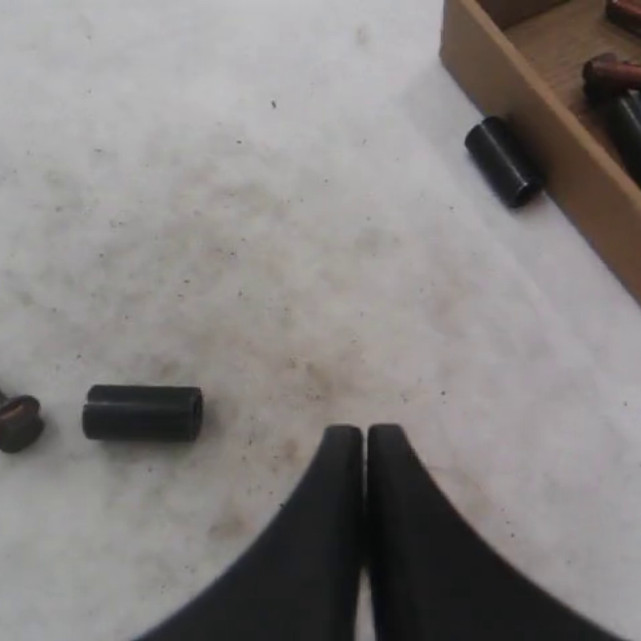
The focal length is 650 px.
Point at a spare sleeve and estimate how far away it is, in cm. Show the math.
Position in the image: (502, 160)
Opposite edges: (478, 123), (529, 200)
Span in pixels = sqrt((529 - 478)**2 + (200 - 123)**2) = 92 px
True span ~ 3.6 cm
Depth = focal length * true span / span in pixels = 650 * 3.6 / 92 = 25.4 cm
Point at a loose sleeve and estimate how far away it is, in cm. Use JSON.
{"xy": [143, 414], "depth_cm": 20.5}
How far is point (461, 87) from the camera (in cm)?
28.3
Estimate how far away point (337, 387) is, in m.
0.227
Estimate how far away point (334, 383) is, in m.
0.227
